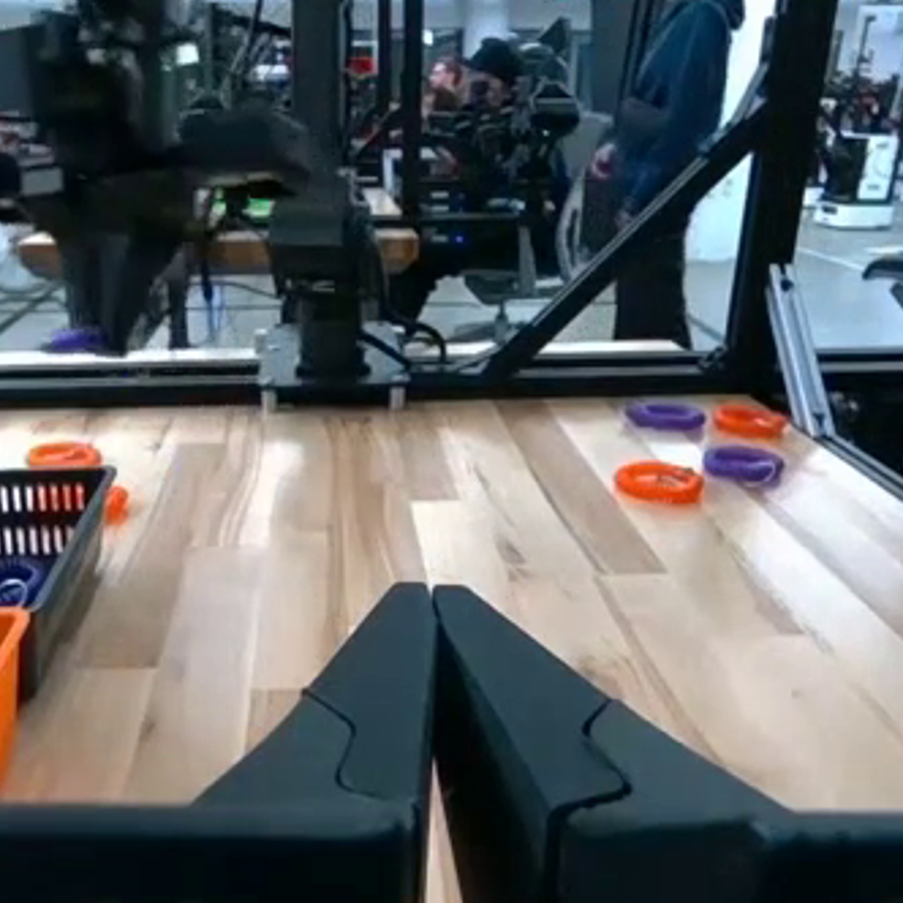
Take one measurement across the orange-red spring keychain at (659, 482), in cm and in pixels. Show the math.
Real span ~ 5.5 cm
Edge pixels: (615, 477), (702, 488)
Apparent span = sqrt((702 - 615)**2 + (488 - 477)**2) = 88 px
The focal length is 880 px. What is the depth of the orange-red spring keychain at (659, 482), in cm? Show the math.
Depth = focal length * real span / apparent span = 880 * 5.5 / 88 = 55.0 cm
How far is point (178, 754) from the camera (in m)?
0.348
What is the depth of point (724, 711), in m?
0.373
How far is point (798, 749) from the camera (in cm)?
35.1
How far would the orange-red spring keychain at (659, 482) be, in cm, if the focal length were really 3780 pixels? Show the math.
Depth = focal length * real span / apparent span = 3780 * 5.5 / 88 = 236.2 cm
